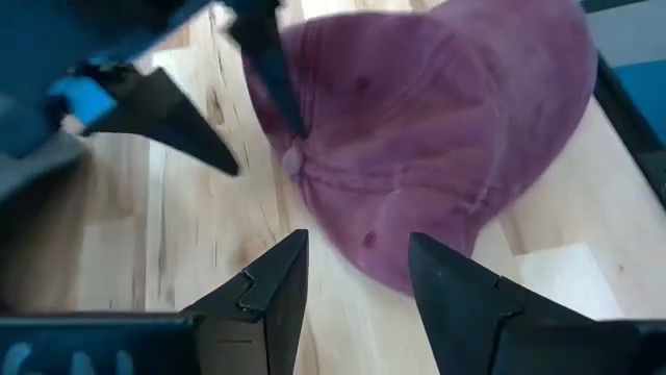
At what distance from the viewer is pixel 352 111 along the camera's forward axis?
194 mm

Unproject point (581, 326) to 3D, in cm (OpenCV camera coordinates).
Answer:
(3.1, 1.7, 4.2)

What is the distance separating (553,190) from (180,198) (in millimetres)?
239

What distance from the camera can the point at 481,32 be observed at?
174 millimetres

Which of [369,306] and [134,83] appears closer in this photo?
[134,83]

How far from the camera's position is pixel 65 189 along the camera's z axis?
23.6cm

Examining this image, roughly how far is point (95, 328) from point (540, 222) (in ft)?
0.723

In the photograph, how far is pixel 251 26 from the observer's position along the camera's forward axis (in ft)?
0.477

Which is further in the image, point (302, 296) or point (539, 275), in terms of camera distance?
point (539, 275)

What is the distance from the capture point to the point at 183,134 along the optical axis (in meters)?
0.170

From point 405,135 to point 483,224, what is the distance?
0.059m

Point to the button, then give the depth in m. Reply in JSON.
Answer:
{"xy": [295, 161], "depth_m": 0.200}

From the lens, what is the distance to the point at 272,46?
6.07 inches

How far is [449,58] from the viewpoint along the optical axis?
0.173 meters

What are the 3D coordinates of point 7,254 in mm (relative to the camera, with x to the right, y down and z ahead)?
(-216, 42, 220)

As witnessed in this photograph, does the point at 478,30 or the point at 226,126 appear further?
the point at 226,126

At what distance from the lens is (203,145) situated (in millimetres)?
178

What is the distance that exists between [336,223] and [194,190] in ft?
0.350
